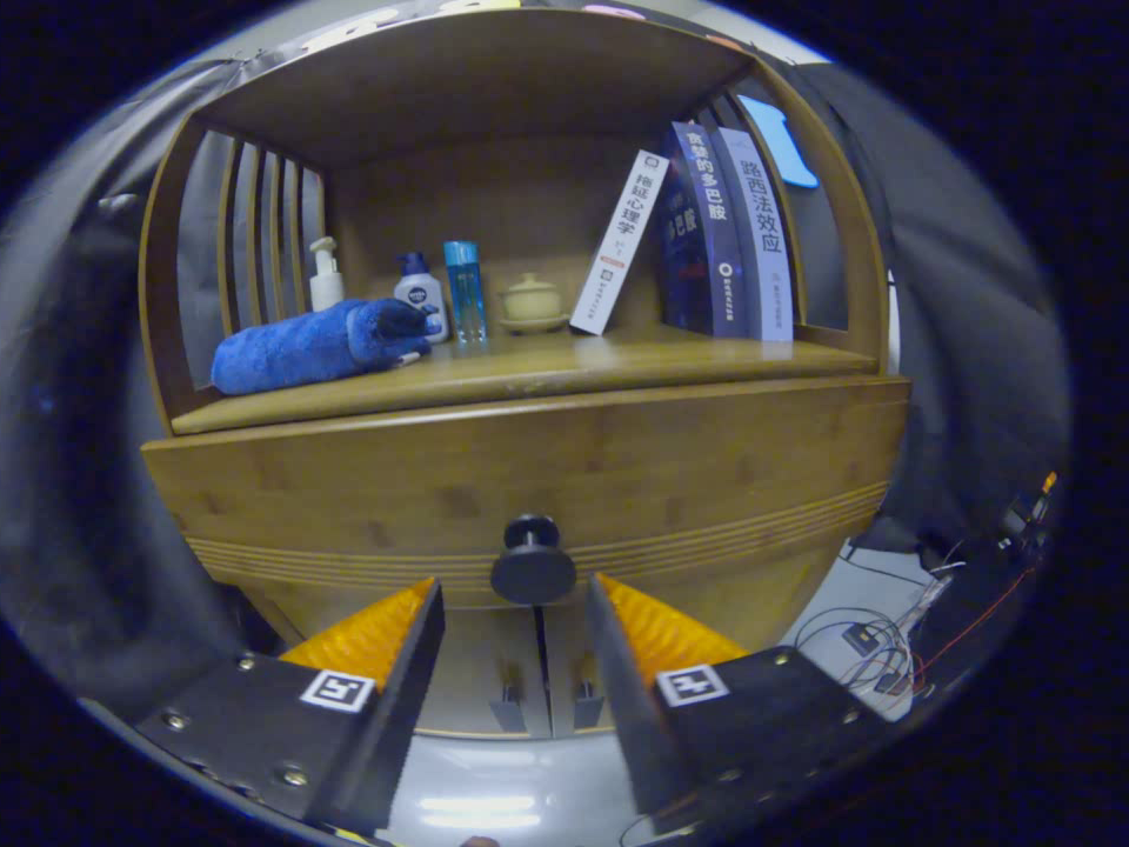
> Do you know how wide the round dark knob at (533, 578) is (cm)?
Approx. 3 cm
